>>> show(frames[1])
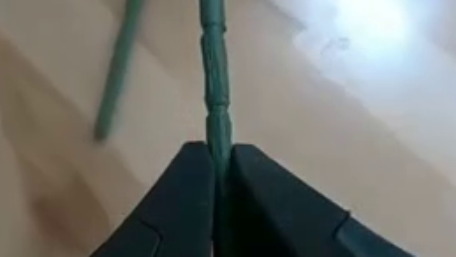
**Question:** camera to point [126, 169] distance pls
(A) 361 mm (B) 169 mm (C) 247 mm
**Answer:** B

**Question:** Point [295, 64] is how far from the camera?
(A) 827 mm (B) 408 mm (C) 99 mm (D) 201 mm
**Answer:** D

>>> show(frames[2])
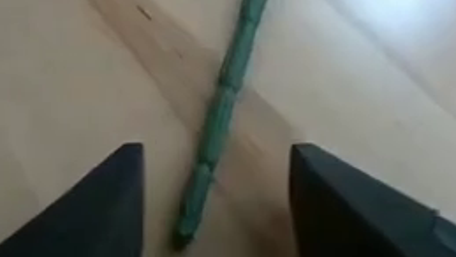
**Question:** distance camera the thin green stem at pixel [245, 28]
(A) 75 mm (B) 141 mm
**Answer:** B

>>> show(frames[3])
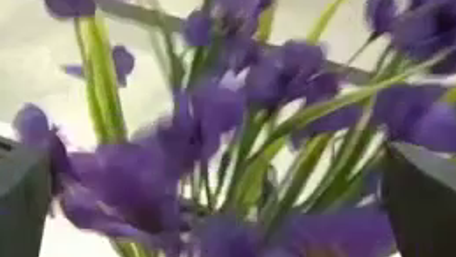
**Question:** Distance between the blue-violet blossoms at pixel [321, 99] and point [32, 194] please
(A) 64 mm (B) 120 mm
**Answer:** B

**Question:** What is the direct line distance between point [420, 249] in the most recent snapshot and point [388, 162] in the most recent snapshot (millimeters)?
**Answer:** 17 mm

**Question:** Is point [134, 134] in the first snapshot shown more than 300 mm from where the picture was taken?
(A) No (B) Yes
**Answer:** A

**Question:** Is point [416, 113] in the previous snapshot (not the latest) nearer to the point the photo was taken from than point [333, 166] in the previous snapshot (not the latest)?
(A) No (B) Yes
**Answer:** A

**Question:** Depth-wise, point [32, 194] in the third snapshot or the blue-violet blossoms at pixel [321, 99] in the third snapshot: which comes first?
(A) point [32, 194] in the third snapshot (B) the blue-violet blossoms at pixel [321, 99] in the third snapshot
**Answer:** A

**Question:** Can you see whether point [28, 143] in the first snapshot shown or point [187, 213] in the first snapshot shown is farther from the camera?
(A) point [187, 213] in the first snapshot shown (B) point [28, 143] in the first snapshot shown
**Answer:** B

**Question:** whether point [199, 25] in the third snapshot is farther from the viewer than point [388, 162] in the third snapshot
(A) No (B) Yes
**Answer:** B

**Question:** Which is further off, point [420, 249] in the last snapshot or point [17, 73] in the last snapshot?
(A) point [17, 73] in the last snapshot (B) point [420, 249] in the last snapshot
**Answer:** A

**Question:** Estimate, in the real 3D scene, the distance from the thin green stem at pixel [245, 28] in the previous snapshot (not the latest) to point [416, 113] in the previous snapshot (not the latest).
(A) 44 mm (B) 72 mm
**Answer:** A

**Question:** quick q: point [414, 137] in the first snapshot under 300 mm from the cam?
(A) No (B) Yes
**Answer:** B

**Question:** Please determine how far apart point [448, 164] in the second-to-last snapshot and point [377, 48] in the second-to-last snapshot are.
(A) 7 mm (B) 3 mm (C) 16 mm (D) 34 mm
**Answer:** D

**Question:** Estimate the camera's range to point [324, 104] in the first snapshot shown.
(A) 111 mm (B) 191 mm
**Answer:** B

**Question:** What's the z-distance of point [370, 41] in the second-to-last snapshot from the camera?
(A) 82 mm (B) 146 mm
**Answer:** B

